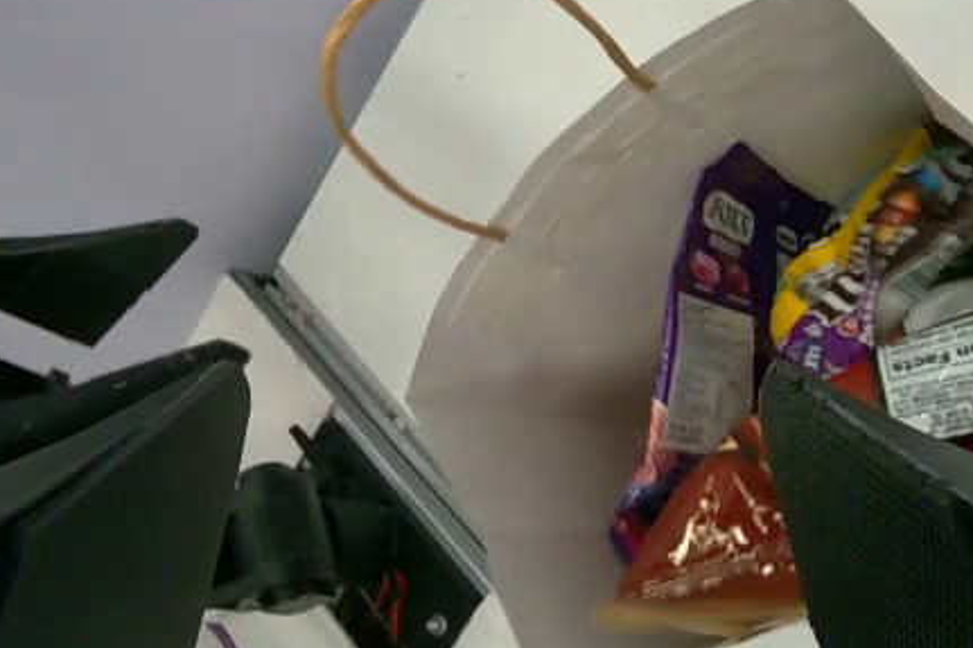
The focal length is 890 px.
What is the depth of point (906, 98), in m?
0.32
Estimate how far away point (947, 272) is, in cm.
31.8
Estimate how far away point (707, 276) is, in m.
0.34
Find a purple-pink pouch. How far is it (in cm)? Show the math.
Pixel: (750, 220)
Edges: (618, 553), (775, 173)
Size in pixels = √((775 − 618)² + (553 − 173)²) = 411 px
Physical size ≈ 16.0 cm
Depth = focal length × physical size ÷ size in pixels = 890 × 16.0 ÷ 411 = 34.6 cm
